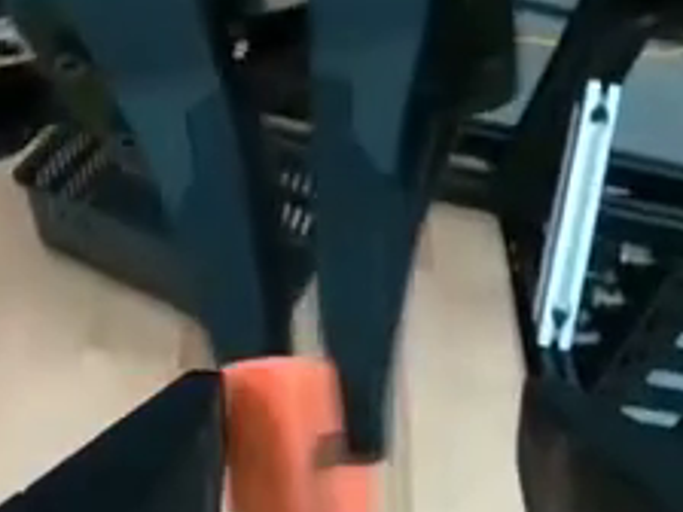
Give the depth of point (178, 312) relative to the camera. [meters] 0.514 m
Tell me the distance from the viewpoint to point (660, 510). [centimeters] 7.6 cm
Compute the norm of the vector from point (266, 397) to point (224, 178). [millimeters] 40 mm
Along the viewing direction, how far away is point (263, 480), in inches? 4.4 in
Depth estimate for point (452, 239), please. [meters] 0.617 m
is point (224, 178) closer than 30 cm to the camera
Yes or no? yes
